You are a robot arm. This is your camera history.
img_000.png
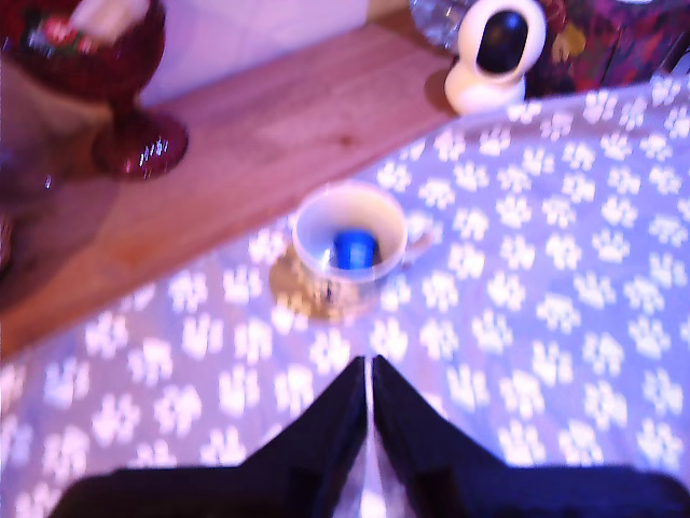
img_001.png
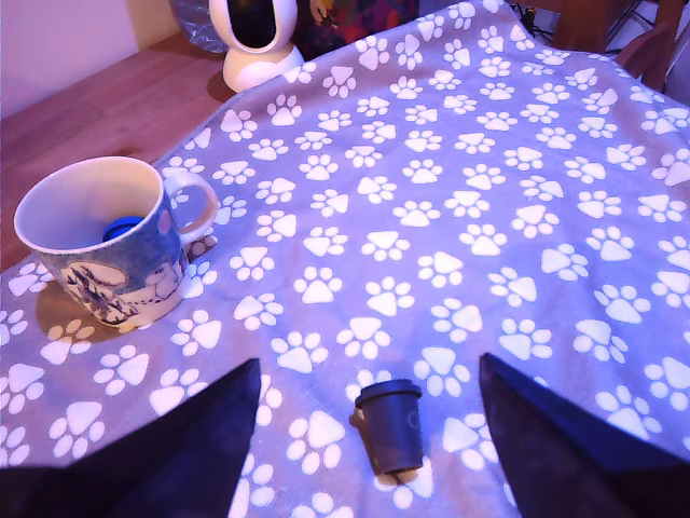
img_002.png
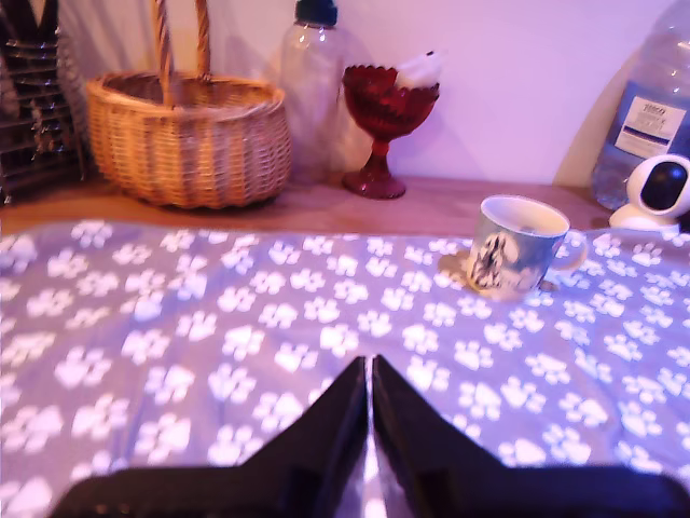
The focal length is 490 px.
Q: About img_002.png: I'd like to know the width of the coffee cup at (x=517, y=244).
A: 2.9 inches
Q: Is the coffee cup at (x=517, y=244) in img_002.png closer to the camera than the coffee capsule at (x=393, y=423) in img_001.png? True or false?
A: False
